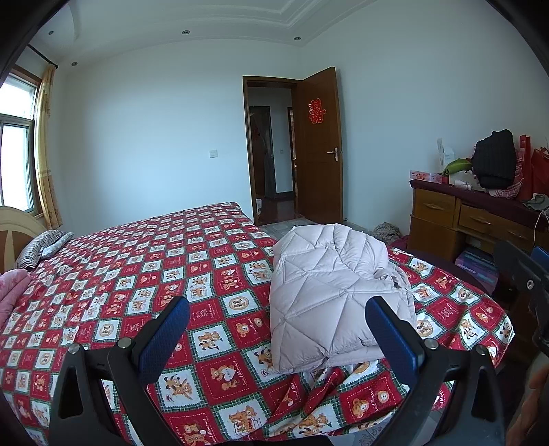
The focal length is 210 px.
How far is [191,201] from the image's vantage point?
2.278 m

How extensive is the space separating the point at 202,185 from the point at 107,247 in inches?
60.82

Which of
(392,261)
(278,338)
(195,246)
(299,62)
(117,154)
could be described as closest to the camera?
(278,338)

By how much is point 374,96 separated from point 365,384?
88.86 inches

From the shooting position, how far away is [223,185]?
2403 millimetres

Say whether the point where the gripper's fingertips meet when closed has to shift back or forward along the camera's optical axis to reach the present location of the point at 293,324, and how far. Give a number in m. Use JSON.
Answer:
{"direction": "forward", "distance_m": 0.182}

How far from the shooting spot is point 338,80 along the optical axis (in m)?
1.903

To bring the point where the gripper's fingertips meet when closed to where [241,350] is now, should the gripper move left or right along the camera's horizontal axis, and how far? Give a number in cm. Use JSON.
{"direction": "left", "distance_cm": 7.2}

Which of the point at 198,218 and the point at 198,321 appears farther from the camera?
the point at 198,218

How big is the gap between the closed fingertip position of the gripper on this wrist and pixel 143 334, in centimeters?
8.5

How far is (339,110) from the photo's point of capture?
1939mm

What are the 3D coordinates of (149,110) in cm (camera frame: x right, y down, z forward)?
(-148.9, -141.2, 175.4)

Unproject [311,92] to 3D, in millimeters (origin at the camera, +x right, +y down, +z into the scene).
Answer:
(435, -1806, 2195)

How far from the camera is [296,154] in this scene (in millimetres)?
2873

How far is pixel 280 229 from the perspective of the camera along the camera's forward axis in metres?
2.710

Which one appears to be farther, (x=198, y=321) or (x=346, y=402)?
(x=198, y=321)

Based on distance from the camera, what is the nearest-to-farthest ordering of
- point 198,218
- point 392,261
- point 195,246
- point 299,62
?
point 392,261
point 195,246
point 198,218
point 299,62

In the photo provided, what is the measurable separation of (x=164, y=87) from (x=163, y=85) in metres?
0.034

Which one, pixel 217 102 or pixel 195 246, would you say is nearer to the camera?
pixel 195 246

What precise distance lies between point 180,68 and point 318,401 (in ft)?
9.851

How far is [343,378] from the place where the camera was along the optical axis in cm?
26.7

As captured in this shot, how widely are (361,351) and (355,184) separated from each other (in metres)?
2.179

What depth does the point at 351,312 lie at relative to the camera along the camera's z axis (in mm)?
281

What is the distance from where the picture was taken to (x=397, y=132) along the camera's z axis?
151.6 centimetres

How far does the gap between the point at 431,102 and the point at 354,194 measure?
1.372 m

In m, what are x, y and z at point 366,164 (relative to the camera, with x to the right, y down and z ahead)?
(0.941, -0.722, 1.975)

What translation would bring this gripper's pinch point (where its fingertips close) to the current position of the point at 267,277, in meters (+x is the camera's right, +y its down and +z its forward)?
(-0.030, 0.093, 0.457)
